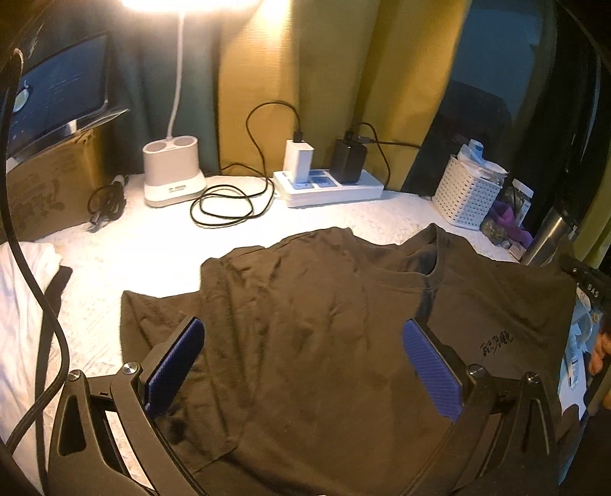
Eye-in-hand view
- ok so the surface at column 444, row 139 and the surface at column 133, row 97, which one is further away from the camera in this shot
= surface at column 444, row 139
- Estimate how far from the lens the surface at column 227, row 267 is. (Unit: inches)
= 9.2
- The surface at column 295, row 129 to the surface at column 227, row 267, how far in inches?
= 9.1
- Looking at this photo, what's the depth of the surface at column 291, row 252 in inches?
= 10.7
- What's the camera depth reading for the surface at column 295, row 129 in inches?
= 12.7
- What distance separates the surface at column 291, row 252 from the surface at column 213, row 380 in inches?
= 6.5
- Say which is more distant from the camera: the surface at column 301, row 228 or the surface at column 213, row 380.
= surface at column 301, row 228
